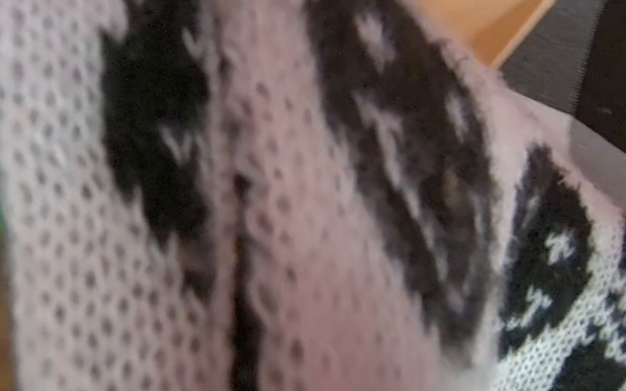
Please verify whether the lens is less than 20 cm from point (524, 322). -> Yes
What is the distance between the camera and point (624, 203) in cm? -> 38.5 cm
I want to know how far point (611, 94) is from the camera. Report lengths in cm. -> 40.9 cm
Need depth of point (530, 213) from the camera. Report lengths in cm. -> 15.7 cm
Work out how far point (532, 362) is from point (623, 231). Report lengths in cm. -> 5.3 cm
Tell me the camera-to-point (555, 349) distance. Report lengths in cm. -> 17.0 cm
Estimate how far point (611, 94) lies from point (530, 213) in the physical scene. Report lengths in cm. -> 31.2 cm
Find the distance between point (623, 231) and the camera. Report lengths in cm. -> 17.8 cm
